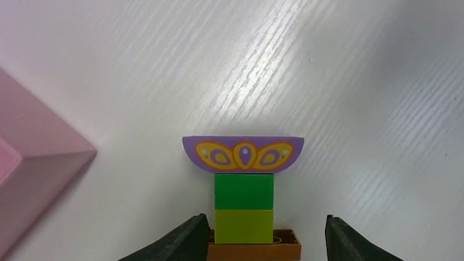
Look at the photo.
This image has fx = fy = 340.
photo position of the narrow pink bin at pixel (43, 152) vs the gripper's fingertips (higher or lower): Higher.
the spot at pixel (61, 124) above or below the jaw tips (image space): Above.
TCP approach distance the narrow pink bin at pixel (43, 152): 2 centimetres.
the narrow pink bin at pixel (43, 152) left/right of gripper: Left.
